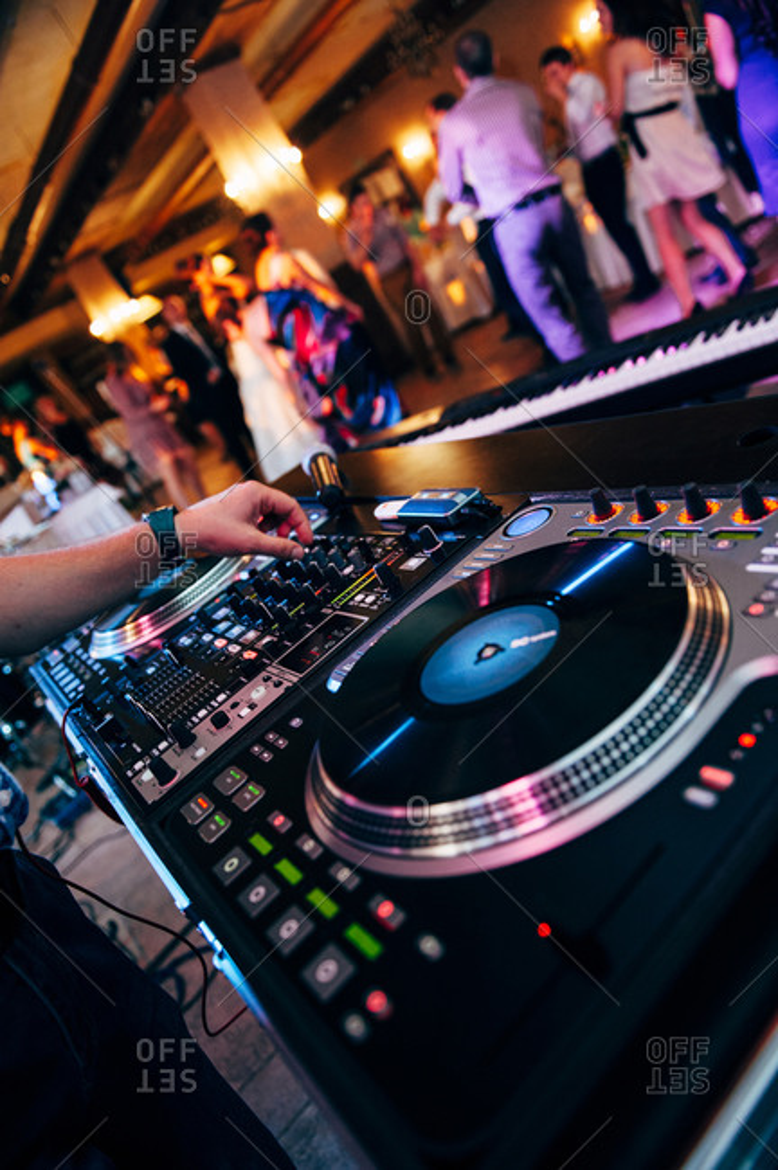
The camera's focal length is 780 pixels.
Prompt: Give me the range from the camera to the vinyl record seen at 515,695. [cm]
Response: 59.0 cm

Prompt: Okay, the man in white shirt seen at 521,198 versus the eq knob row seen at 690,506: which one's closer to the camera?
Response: the eq knob row

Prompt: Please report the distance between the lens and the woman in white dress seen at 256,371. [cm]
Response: 425.9 cm

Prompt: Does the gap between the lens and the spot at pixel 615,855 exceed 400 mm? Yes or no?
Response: yes

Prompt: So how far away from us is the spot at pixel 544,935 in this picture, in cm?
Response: 48.7 cm

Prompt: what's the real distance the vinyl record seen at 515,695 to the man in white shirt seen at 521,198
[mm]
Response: 3136 mm

